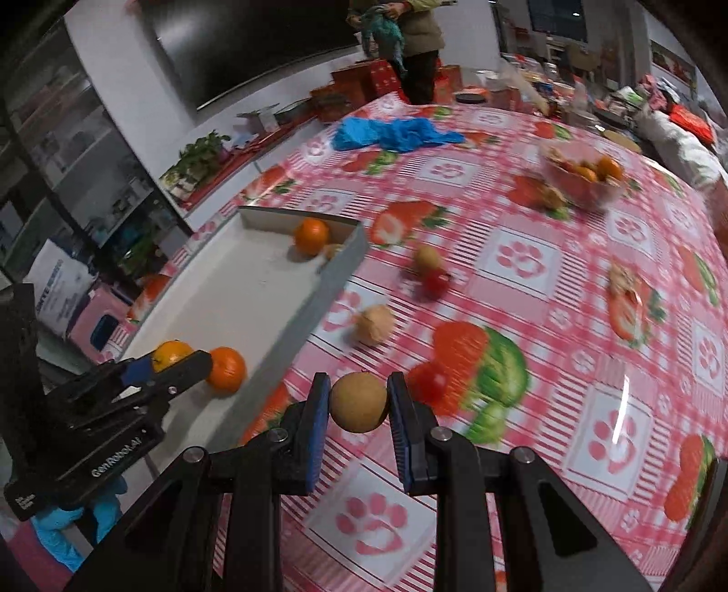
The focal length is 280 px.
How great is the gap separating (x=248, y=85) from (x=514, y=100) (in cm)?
177.8

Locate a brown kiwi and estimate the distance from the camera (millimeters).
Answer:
(358, 401), 100 millimeters

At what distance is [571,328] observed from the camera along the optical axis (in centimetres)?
17.2

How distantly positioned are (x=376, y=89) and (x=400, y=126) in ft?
5.31

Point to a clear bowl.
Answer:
(583, 176)

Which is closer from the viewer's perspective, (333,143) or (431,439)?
(431,439)

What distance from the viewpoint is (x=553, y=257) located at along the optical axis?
0.692 ft

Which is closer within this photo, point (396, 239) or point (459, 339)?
point (459, 339)

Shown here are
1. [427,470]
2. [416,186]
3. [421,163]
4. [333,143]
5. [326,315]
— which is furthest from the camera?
[333,143]

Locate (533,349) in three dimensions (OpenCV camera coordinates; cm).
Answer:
(13.0, 2.8, 17.5)

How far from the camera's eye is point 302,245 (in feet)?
0.90

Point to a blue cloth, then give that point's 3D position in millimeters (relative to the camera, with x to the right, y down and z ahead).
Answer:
[391, 132], at (60, -304, 405)

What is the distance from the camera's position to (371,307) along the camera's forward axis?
0.21m

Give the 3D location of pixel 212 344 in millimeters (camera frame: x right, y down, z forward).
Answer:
(-149, 33, 260)

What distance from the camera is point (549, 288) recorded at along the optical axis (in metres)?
0.20

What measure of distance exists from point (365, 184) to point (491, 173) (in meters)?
0.17

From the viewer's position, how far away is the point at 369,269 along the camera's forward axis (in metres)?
0.26

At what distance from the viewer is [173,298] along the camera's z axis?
303 mm

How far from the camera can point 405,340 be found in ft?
0.69

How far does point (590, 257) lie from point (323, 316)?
266 millimetres

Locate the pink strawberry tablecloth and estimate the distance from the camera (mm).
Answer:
(523,255), 222 mm

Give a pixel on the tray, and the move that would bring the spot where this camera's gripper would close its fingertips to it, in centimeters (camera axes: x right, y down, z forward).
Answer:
[237,292], offset (-13.5, -5.8, 16.4)
